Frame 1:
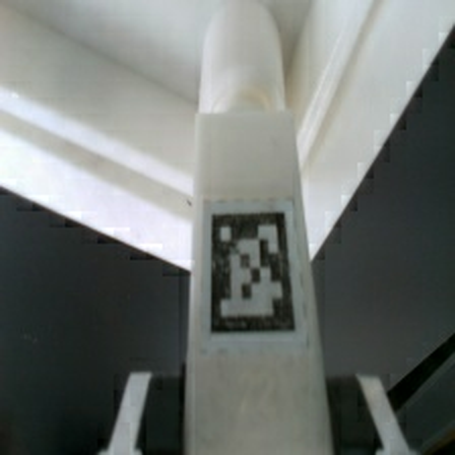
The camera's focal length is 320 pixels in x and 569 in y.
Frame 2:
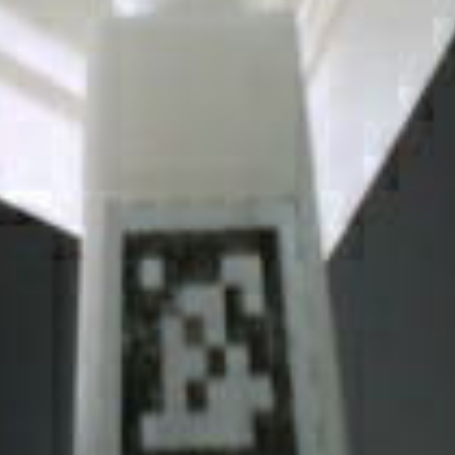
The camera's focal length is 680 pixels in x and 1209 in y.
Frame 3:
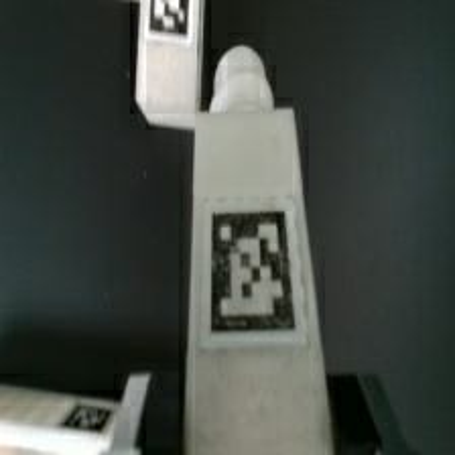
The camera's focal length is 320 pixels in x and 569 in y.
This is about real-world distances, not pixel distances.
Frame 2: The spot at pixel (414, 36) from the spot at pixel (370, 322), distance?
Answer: Around 0.093 m.
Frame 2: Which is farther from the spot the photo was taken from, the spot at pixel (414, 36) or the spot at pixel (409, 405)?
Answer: The spot at pixel (409, 405).
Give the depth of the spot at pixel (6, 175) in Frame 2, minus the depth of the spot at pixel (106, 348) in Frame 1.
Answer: -0.106 m.
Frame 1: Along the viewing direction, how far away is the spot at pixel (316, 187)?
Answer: Around 0.131 m.
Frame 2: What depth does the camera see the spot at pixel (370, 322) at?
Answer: Around 0.223 m.
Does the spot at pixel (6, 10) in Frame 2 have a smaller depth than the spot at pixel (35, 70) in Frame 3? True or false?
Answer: True.
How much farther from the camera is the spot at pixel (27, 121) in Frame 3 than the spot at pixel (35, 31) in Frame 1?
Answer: 0.072 m.
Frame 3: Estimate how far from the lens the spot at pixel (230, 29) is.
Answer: Around 0.205 m.
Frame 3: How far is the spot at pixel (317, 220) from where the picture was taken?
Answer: Around 0.198 m.
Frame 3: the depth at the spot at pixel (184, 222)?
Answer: Around 0.195 m.
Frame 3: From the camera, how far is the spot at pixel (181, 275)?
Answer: Around 0.192 m.
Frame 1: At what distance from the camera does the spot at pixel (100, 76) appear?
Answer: Around 0.129 m.
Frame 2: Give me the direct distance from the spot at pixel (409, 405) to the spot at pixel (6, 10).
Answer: Around 0.166 m.
